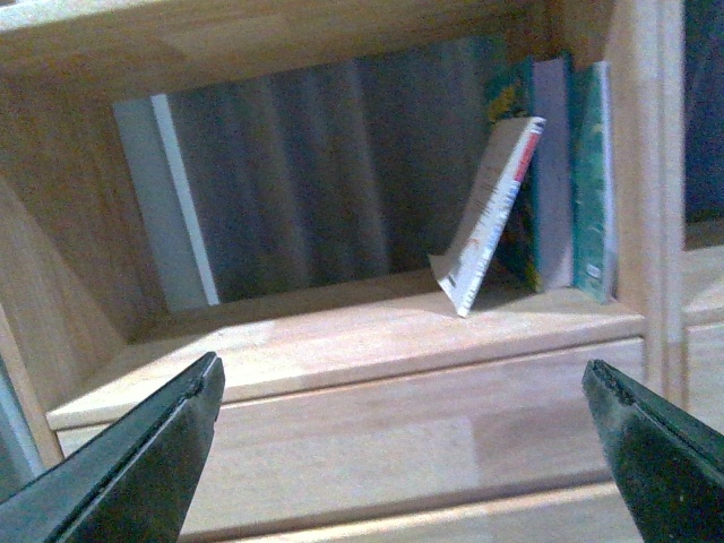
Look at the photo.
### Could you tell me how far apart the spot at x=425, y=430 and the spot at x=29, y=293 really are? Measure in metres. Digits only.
0.390

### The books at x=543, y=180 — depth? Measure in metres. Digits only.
0.462

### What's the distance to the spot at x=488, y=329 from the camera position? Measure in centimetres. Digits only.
43.1

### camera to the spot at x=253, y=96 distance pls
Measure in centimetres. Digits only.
69.8

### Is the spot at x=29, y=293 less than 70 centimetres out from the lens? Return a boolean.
true

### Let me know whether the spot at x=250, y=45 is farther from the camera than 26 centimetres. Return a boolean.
true

